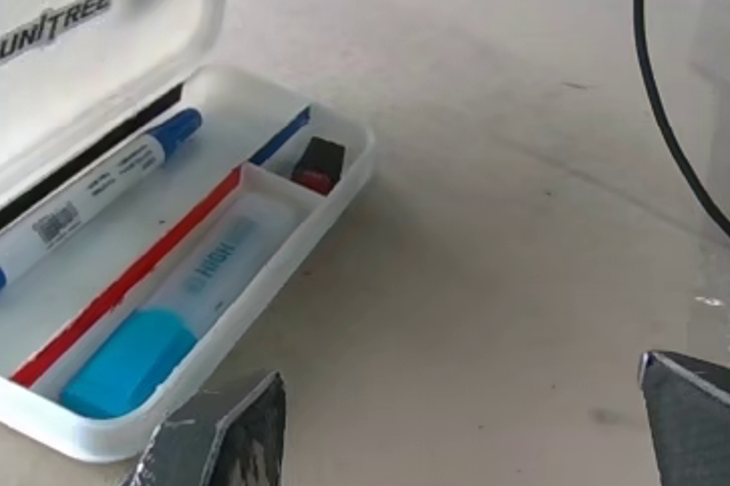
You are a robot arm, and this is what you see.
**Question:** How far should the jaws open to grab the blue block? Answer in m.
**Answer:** 0.020m

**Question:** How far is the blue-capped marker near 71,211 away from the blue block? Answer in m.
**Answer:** 0.064m

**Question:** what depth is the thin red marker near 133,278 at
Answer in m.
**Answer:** 0.257m

